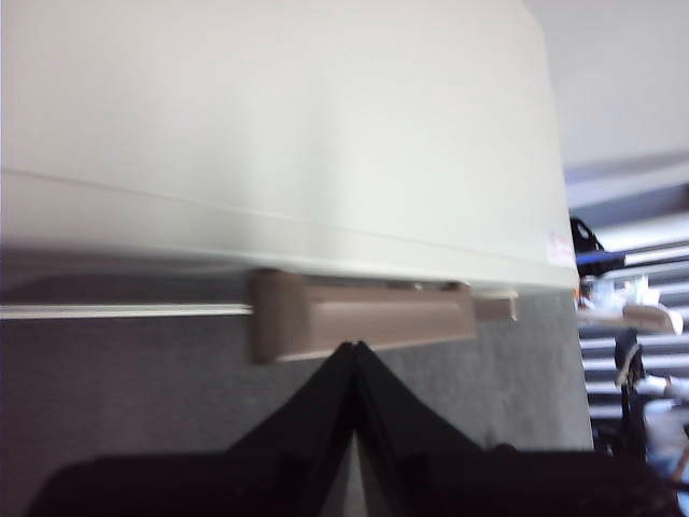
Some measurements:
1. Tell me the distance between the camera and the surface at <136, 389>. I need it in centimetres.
~30.4 centimeters
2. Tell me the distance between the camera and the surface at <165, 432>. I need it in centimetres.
~31.3 centimeters
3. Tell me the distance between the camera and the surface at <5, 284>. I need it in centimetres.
~18.0 centimeters
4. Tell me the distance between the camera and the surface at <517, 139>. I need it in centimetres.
~29.3 centimeters
